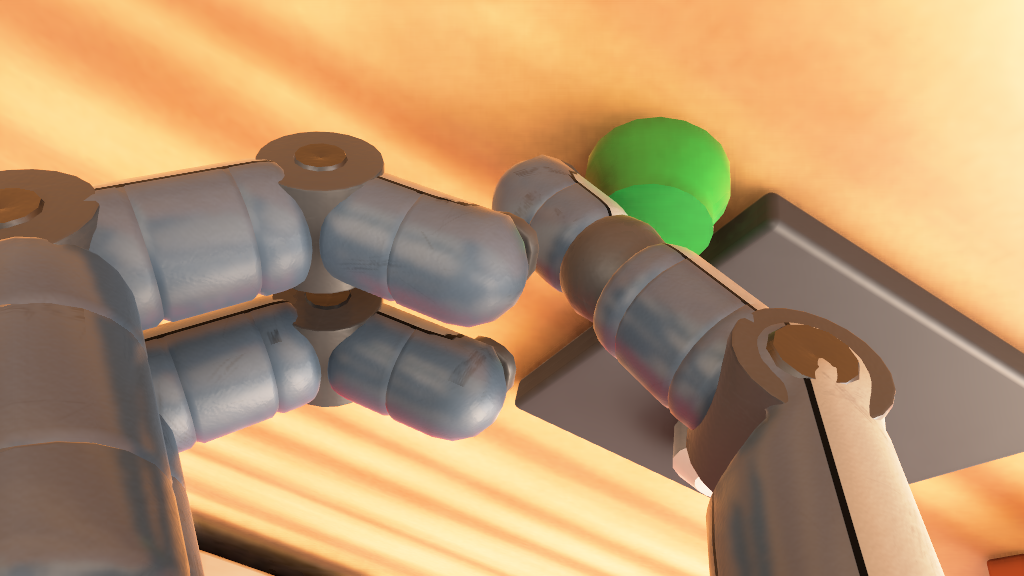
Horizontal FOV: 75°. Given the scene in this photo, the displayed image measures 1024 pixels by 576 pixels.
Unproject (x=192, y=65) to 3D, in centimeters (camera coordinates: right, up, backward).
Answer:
(-6.5, 4.5, -13.5)

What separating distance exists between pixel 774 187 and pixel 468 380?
7.5 centimetres

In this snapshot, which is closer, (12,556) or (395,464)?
(12,556)

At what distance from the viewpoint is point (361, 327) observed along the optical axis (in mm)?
97

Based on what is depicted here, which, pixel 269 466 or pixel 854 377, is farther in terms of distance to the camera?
pixel 269 466

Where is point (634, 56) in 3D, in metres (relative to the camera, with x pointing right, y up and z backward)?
(0.021, 0.040, -0.114)

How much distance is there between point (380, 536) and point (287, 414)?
0.414ft

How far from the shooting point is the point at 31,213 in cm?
6.8

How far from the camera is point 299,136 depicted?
0.297 feet

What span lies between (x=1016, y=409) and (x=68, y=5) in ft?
0.710

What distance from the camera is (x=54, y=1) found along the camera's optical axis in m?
0.130

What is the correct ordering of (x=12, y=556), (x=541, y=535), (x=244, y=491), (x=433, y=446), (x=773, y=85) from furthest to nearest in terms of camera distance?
(x=244, y=491)
(x=541, y=535)
(x=433, y=446)
(x=773, y=85)
(x=12, y=556)

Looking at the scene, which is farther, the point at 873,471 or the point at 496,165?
the point at 496,165

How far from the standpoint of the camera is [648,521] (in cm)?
26.5

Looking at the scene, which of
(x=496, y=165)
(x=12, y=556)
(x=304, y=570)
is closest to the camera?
(x=12, y=556)

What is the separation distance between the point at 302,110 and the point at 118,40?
0.038 meters

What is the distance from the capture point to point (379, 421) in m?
0.245

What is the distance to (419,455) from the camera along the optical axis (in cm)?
26.1

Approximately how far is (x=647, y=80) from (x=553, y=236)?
34mm

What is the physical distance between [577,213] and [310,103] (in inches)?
2.56

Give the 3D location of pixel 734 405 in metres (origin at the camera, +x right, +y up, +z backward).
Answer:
(0.027, -0.014, -0.082)

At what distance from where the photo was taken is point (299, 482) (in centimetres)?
31.3

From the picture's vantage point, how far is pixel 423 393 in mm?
93
